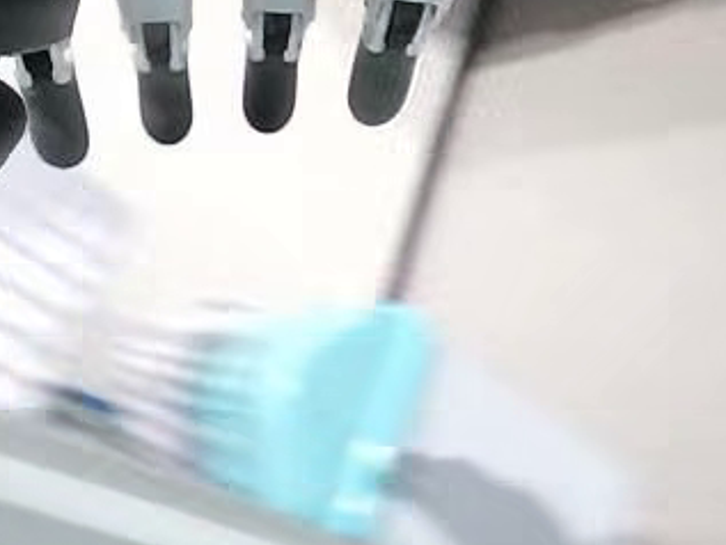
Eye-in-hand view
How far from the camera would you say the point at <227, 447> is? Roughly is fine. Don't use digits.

four hundred thirty-six millimetres

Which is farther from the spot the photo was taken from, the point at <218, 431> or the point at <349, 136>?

the point at <349, 136>

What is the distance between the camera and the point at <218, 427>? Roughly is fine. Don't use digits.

four hundred forty-six millimetres

